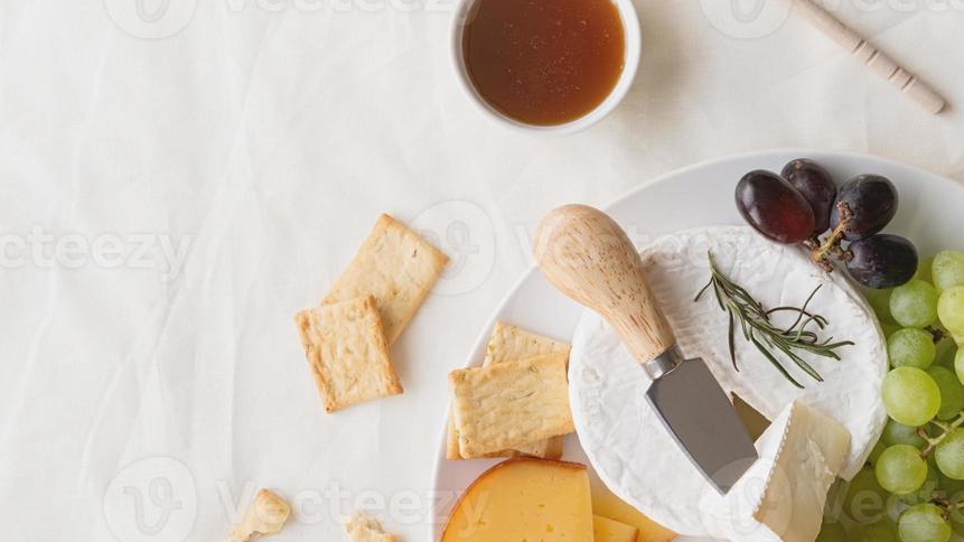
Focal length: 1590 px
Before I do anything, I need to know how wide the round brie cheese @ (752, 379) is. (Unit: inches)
4.6 in

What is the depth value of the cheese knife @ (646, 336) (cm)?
Looks like 57.1 cm.

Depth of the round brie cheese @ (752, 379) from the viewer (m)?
Looks like 0.593 m.

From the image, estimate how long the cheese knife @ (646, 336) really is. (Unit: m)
close to 0.116 m

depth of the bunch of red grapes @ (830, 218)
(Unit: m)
The bunch of red grapes @ (830, 218) sits about 0.604 m away.

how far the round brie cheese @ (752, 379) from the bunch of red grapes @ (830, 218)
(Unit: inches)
The distance is about 2.7 in.

